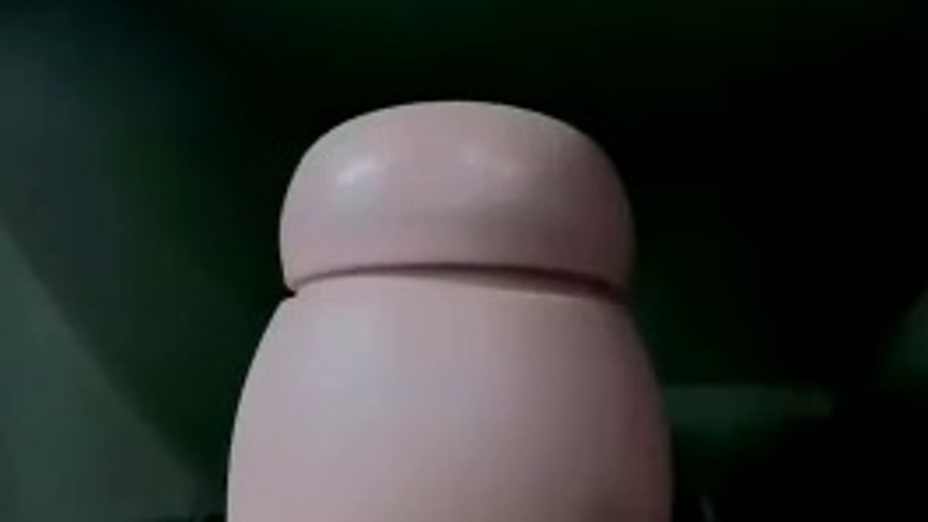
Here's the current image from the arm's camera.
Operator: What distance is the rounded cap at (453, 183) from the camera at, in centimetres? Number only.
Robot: 5.6
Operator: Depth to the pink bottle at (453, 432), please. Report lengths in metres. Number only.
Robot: 0.048
